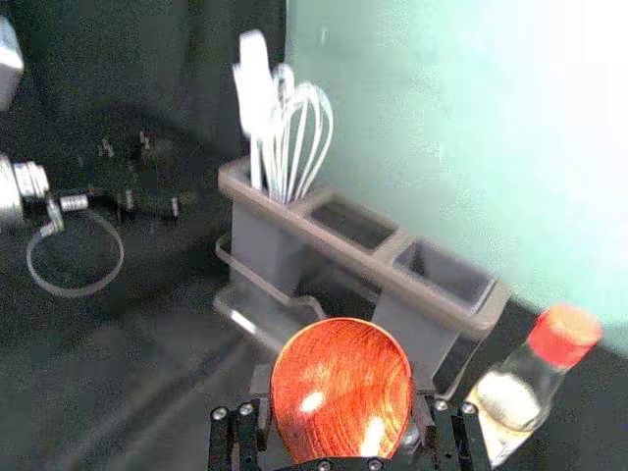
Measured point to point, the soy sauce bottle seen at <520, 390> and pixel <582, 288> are 62.5cm apart.
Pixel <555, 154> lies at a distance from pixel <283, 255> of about 58.7cm.
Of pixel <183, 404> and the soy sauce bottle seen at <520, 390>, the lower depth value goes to the soy sauce bottle seen at <520, 390>.
